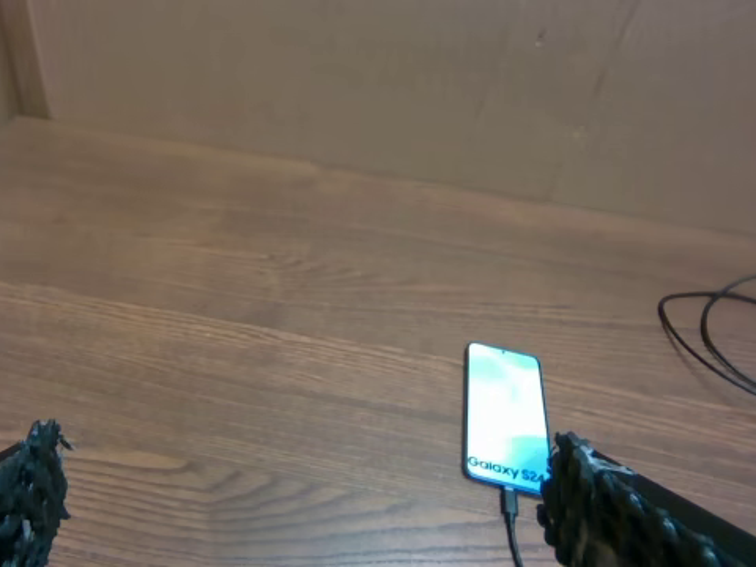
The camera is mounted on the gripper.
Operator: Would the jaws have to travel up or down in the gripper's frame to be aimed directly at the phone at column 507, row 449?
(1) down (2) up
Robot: 1
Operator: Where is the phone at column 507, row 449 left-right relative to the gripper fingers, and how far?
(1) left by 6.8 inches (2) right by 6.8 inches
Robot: 2
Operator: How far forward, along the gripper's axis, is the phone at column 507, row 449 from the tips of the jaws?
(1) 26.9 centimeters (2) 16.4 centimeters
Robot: 1
